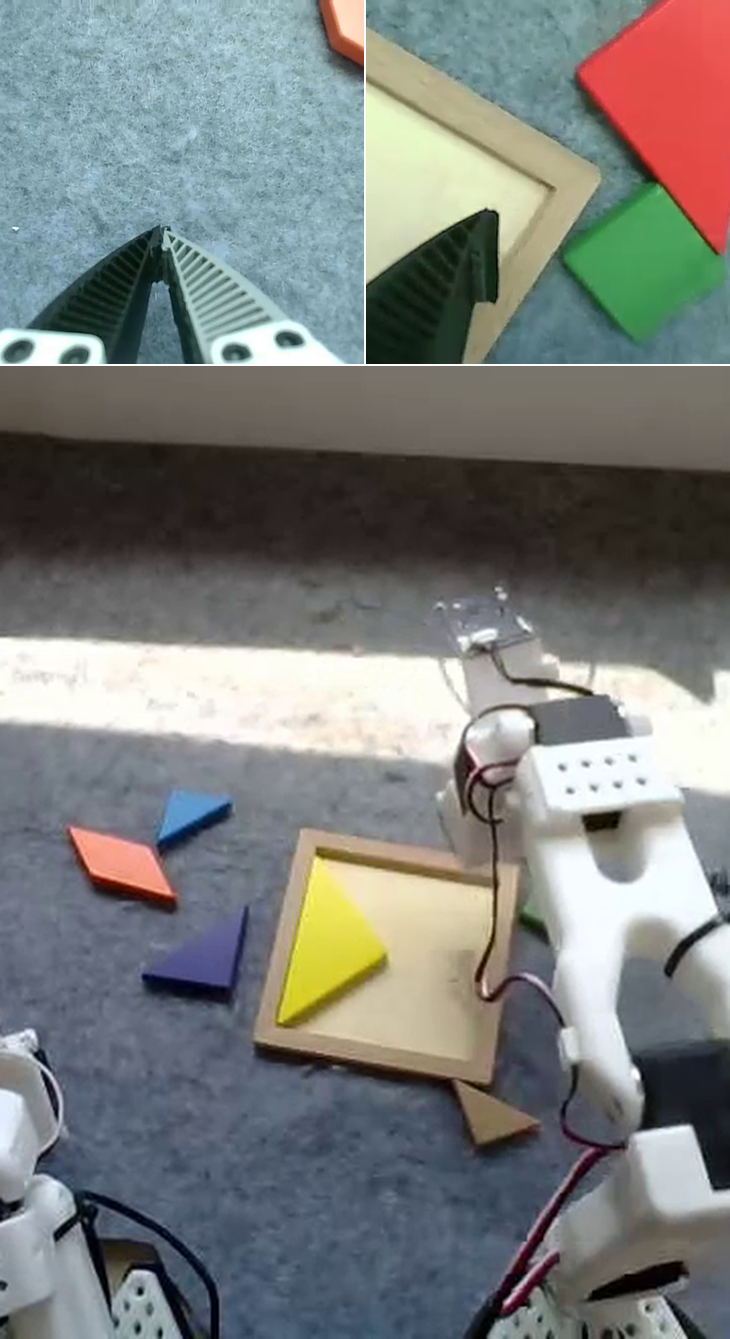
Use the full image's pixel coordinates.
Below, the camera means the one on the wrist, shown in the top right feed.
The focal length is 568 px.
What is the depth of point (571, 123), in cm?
16.7
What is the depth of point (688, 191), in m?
0.161
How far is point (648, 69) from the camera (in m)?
0.154
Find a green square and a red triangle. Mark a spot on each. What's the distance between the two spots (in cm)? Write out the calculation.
Green square: at (644, 260), depth ≈ 16.5 cm
Red triangle: at (690, 69), depth ≈ 15.4 cm
Offset in the image plane ≈ 5.5 cm
Depth offset = 16.5 - 15.4 = 1.1 cm
Distance = sqrt(offset in the image plane^2 + depth offset^2) = sqrt(5.5^2 + 1.1^2) = 5.6 cm
